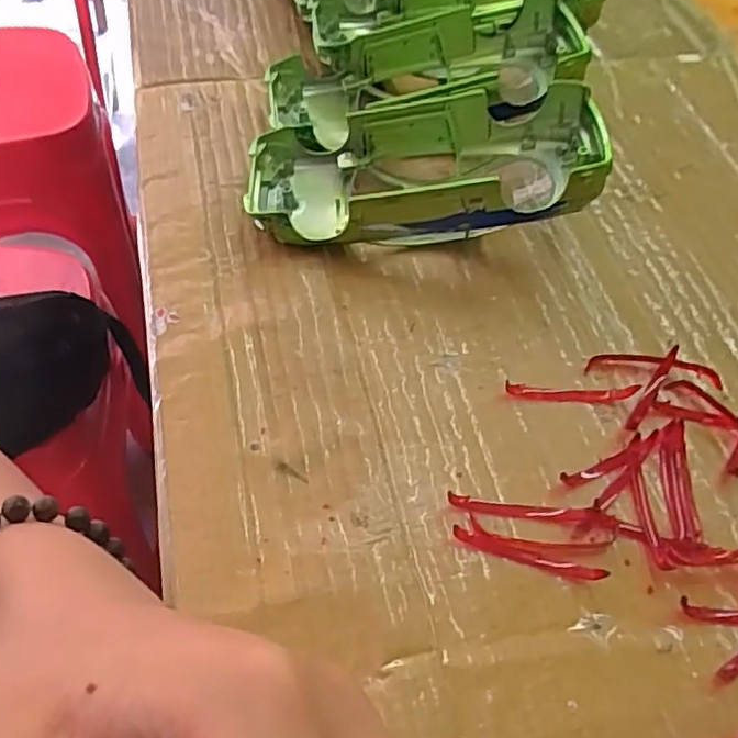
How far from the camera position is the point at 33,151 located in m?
0.809

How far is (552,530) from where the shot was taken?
0.210m

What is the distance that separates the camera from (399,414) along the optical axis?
0.230 meters

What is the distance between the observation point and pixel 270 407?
0.738 ft

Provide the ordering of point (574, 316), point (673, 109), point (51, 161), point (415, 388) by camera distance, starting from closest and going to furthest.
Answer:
point (415, 388), point (574, 316), point (673, 109), point (51, 161)

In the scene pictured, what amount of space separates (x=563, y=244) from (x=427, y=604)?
16.6cm

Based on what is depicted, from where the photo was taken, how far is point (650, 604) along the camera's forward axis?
201 mm

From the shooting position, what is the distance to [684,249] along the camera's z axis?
0.299m

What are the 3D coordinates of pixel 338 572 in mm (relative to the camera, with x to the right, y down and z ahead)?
(-9, 59, 191)

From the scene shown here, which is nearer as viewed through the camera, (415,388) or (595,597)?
(595,597)

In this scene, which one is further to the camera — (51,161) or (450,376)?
(51,161)

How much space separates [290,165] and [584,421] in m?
0.156

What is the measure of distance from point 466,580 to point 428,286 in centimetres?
11.7

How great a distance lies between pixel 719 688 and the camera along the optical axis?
18.7 cm

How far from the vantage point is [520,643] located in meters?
0.189

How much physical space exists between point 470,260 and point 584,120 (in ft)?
0.214

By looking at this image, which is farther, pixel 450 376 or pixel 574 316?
pixel 574 316

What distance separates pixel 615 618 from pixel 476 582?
0.040 meters

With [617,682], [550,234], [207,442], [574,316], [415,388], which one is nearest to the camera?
[617,682]

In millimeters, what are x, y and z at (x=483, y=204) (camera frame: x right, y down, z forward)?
(39, -57, 256)

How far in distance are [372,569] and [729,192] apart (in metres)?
0.242

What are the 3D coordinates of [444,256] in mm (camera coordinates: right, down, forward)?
(28, -43, 280)

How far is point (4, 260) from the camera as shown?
2.226ft
